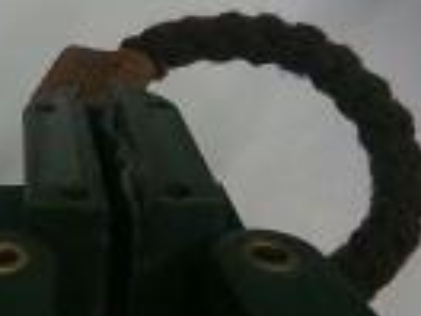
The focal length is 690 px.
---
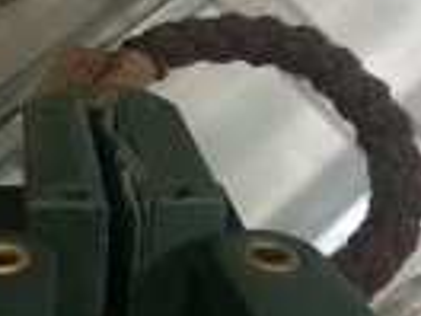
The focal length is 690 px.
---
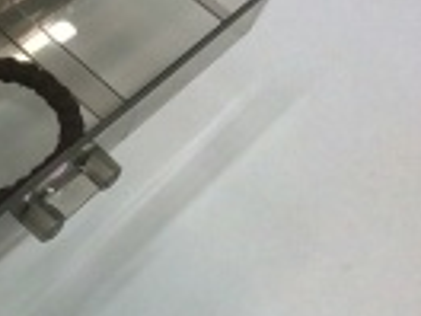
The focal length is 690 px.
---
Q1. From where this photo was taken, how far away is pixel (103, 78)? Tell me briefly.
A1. It's roughly 29.0 cm from the lens.

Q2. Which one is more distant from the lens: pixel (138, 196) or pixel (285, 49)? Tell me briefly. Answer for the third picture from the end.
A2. It's pixel (285, 49).

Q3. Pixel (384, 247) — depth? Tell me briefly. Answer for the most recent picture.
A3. I'd estimate 28.5 cm.

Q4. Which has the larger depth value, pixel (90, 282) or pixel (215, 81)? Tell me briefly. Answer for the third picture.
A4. I'd go with pixel (215, 81).

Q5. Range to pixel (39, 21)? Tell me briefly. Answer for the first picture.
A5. Somewhere near 20.8 cm.

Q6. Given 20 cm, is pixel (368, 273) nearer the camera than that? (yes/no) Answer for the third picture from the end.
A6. Yes

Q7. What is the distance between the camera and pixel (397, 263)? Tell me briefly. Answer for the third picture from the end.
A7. About 10.1 cm from the camera.

